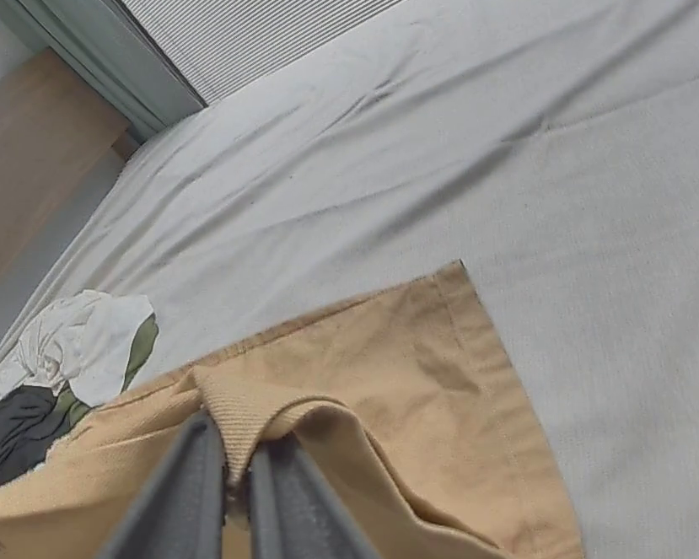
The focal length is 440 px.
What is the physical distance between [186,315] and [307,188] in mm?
220

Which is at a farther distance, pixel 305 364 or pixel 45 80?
pixel 45 80

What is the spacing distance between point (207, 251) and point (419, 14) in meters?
0.599

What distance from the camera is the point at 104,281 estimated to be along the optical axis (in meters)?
0.711

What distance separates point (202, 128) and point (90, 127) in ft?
1.477

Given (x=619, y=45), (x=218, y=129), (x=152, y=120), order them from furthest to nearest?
(x=152, y=120) → (x=218, y=129) → (x=619, y=45)

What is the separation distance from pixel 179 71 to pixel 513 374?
133.6cm

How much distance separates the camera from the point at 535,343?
0.284 metres

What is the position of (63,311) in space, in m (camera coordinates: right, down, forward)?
(-0.426, 0.066, 0.577)

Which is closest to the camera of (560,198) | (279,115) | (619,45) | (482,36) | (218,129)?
(560,198)

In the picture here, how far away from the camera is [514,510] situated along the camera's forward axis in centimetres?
22.2

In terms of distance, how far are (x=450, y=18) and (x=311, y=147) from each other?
33.9cm

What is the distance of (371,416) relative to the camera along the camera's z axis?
303 millimetres

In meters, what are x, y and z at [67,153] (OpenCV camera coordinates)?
(-0.821, -0.352, 1.066)

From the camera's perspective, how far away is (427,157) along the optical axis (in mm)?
457

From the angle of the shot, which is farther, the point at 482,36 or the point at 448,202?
the point at 482,36

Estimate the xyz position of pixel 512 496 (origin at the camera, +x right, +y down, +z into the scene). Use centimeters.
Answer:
(8.9, 11.5, 22.8)

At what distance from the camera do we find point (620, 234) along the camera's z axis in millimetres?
293

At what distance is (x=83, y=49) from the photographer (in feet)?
3.368

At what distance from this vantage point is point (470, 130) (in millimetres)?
446

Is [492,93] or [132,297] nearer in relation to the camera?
[492,93]

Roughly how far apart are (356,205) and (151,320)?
0.304 meters

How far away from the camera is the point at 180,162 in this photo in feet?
3.039
